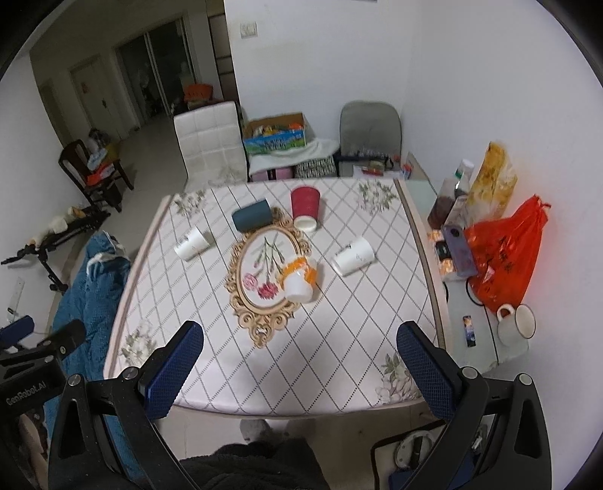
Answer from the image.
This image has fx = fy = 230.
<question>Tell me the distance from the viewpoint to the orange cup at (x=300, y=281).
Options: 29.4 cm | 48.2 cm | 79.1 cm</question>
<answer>48.2 cm</answer>
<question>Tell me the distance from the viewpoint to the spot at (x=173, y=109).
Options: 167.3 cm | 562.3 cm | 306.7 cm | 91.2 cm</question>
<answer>306.7 cm</answer>
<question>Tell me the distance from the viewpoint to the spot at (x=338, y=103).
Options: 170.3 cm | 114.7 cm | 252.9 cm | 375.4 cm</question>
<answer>114.7 cm</answer>
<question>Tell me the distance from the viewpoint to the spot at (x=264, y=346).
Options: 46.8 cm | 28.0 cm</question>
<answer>46.8 cm</answer>
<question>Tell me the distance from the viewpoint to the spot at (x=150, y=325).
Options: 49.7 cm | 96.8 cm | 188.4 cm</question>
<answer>49.7 cm</answer>
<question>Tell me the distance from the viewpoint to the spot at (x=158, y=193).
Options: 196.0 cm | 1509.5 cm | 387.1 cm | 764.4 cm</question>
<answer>196.0 cm</answer>
